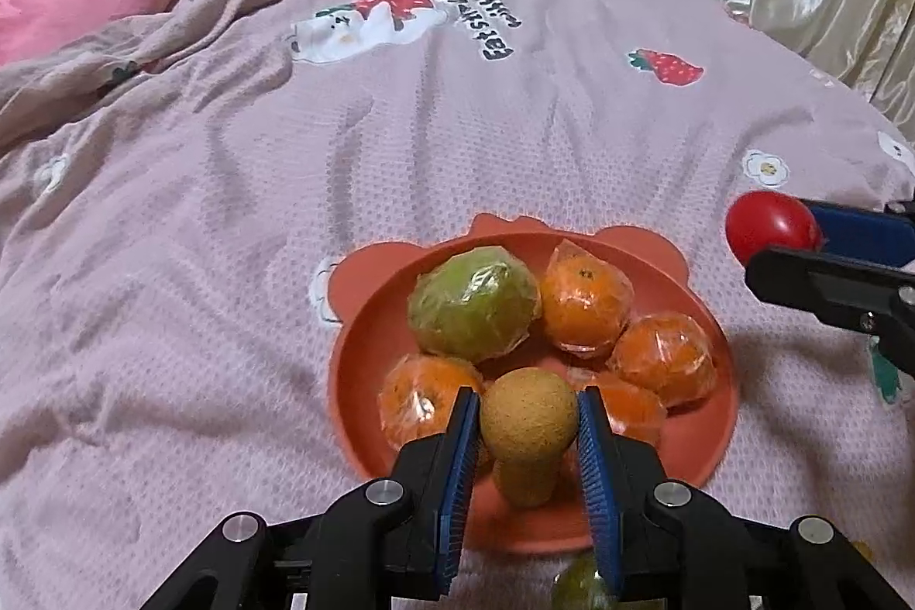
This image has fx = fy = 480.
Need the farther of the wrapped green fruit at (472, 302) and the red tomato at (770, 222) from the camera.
Probably the wrapped green fruit.
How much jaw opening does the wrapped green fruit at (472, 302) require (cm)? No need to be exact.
Roughly 5 centimetres.
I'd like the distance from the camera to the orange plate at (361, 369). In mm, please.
Its depth is about 167 millimetres.
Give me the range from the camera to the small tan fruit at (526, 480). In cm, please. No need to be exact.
14 centimetres from the camera.
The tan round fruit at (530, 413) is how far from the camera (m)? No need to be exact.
Looks like 0.11 metres.
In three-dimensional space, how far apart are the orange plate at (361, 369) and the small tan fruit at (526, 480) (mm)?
Around 74 millimetres, point to point.
